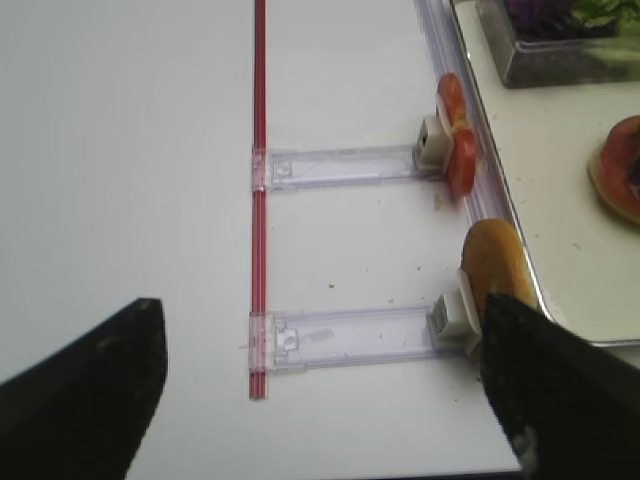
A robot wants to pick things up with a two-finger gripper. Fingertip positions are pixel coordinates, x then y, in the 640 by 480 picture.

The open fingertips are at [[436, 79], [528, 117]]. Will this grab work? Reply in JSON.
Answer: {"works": false, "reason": "slips"}

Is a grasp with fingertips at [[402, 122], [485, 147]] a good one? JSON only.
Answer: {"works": true}

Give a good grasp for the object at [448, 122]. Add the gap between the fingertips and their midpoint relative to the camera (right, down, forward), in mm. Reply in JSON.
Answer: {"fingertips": [[399, 154], [488, 133]], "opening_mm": 71, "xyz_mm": [92, -55, 369]}

